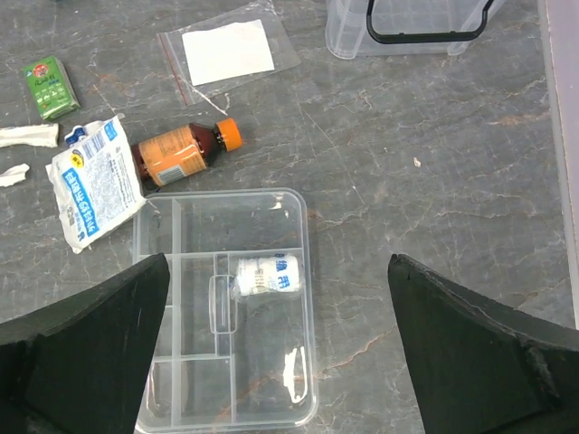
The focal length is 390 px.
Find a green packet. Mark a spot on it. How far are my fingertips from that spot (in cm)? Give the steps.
Where the fingertips would meet: pixel (277, 262), depth ≈ 15.0 cm
Green packet: pixel (50, 86), depth ≈ 38.2 cm
Forward = object depth - fingertip depth = 38.2 - 15.0 = 23.2 cm
Right of the fingertips ≈ -22.6 cm
Down from the fingertips ≈ -14.7 cm
Distance = √(forward² + right² + down²) = √(23.2² + (-22.6)² + (-14.7)²) = 35.6 cm
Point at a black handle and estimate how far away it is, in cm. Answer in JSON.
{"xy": [450, 36], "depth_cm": 35.3}
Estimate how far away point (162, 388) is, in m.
0.346
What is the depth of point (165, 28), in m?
0.422
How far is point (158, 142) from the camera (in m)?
0.349
